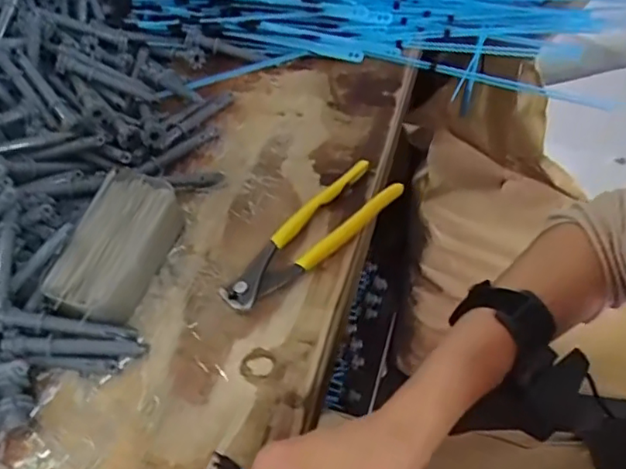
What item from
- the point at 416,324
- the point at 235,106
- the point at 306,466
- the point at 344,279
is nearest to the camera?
the point at 306,466

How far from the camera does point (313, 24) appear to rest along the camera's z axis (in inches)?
23.76

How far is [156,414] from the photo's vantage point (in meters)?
0.39

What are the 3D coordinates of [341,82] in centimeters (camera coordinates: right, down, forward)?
(2.9, -15.4, 58.3)

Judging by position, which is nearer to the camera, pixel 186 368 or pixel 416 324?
pixel 186 368

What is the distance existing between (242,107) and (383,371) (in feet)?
2.54

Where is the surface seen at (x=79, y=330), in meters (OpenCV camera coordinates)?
(-0.166, 0.068, 0.412)

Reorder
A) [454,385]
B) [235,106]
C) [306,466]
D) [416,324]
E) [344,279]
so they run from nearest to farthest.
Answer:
[306,466] < [454,385] < [344,279] < [235,106] < [416,324]

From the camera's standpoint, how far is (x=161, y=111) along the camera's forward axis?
56.2 centimetres

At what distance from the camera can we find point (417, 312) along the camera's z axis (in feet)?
3.55

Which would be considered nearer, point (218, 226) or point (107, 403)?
point (107, 403)

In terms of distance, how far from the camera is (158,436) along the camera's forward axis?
0.38m

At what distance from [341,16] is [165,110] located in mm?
207

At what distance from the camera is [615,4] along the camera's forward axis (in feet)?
1.84

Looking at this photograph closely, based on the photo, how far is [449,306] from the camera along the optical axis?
1.05 meters

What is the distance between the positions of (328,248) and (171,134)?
0.664 ft

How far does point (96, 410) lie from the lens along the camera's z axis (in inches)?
15.62

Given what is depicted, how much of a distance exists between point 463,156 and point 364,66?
0.36 meters

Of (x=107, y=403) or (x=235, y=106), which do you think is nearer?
(x=107, y=403)

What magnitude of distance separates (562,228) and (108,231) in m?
0.34

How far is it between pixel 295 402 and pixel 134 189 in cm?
21.6

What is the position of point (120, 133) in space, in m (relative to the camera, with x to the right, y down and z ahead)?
(-0.172, -0.090, 0.517)

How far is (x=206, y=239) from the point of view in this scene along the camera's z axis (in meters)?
0.48
